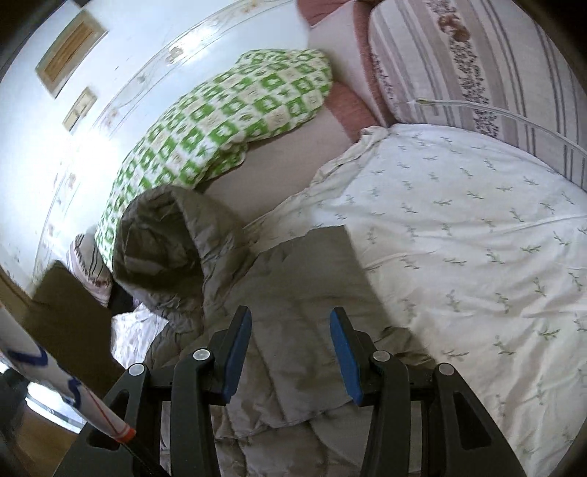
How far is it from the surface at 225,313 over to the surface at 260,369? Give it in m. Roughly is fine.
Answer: approx. 0.14 meters
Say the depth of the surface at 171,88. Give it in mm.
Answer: approx. 508 millimeters
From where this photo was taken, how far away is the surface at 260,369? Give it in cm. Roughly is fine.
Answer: approx. 20 centimeters
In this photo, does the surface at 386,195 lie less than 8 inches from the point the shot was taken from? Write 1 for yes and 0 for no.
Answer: 0
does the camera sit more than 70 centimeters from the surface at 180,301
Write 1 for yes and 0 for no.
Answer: 0
